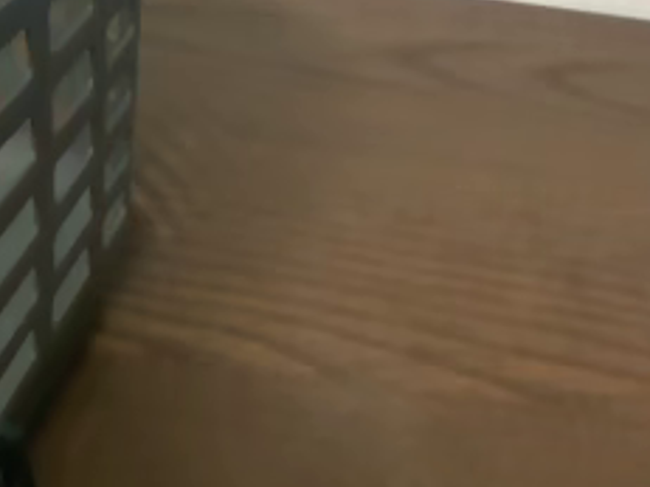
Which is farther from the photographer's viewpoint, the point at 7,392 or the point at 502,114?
the point at 502,114

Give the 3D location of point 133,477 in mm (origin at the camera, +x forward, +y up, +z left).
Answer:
(298, -70, 56)

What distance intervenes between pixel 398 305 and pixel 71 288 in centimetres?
11.8

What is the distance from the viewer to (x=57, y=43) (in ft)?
0.814

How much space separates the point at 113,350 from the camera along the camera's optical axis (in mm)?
338

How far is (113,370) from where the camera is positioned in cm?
33.1

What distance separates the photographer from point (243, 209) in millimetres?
402

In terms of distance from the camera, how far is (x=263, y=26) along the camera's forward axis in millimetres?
541

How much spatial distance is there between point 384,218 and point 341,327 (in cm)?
7.0

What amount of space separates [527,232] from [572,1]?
0.250 meters

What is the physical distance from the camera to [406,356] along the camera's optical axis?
1.110 ft

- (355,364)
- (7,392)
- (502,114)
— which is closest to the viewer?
(7,392)

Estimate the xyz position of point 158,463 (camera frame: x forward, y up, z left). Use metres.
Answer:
(0.301, -0.067, 0.050)

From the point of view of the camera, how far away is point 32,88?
23.3cm

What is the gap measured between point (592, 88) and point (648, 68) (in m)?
0.050

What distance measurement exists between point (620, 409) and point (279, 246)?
0.492 feet

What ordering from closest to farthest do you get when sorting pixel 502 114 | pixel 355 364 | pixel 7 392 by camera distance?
pixel 7 392, pixel 355 364, pixel 502 114

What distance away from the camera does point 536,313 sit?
14.02 inches

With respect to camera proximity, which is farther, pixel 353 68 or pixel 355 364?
pixel 353 68

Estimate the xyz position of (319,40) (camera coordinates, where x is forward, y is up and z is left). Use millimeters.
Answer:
(527, 118, 2)

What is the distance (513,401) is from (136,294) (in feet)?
0.478

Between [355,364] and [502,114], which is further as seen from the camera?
[502,114]

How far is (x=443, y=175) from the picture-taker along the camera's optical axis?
1.400 ft
